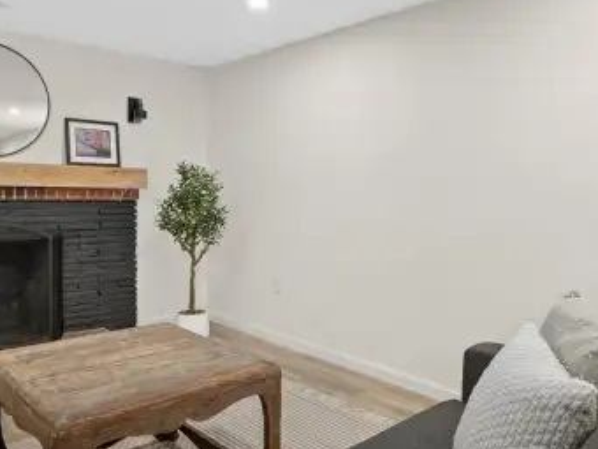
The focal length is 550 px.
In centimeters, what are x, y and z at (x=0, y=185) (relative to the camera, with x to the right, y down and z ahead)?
(-200, -26, 360)

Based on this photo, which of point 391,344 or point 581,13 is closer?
point 581,13

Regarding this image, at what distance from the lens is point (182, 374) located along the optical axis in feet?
6.48

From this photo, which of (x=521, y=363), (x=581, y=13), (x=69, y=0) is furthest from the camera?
(x=69, y=0)

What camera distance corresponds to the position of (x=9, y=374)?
1.92 m

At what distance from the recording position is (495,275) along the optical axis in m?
2.96

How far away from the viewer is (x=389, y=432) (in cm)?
180

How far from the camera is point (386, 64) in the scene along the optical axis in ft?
11.2

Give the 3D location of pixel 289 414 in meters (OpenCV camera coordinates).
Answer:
(-0.06, 0.99, 2.97)

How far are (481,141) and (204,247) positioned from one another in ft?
7.90

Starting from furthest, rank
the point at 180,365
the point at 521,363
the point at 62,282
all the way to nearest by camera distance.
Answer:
the point at 62,282 > the point at 180,365 > the point at 521,363

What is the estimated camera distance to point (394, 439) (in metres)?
1.74

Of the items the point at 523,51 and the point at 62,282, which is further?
the point at 62,282

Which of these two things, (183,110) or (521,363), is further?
(183,110)

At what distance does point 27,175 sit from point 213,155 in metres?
1.65

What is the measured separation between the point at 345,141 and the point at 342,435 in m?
1.85

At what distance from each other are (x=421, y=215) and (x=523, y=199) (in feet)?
2.00

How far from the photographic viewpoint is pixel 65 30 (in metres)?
3.71

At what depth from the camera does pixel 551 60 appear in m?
2.69

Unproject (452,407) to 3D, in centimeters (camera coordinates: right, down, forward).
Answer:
(53, 63, 199)

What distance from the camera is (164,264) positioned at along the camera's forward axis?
4.68m

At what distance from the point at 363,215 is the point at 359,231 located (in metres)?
0.11

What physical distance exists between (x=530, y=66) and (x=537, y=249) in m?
0.92
